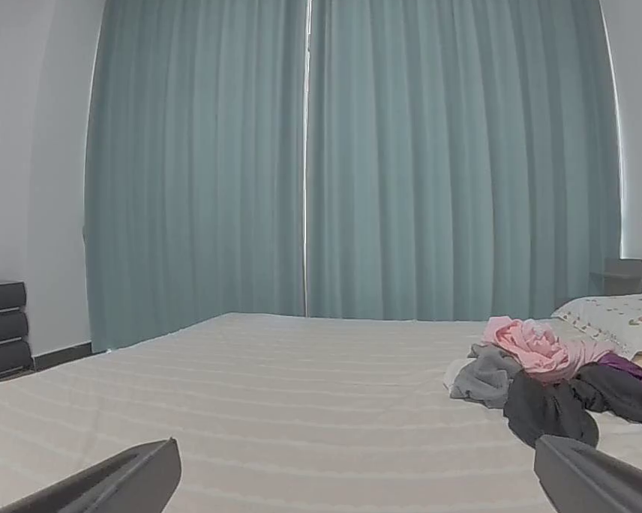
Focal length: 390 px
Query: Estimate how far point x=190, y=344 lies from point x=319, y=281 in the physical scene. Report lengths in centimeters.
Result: Close to 95 cm.
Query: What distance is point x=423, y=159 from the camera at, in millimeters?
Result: Looks like 1929 mm.
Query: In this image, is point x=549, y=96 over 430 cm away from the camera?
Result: No.
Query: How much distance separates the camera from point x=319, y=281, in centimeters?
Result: It's about 208 cm away.
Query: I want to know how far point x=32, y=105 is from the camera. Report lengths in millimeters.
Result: About 2043 mm.
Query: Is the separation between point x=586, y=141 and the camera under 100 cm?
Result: No.
